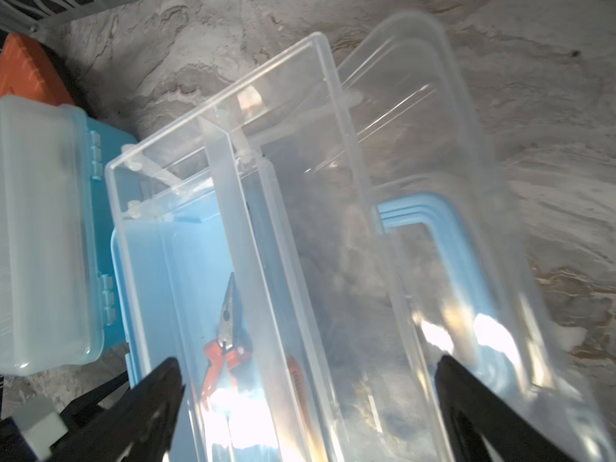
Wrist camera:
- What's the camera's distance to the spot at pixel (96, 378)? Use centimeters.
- 38.6 centimeters
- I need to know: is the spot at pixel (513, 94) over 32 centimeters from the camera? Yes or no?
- no
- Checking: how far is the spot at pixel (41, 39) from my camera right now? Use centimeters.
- 48.2 centimeters
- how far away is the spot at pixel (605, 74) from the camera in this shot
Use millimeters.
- 170 millimeters
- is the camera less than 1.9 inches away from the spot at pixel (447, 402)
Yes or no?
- no
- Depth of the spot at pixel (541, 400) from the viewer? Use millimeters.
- 182 millimeters
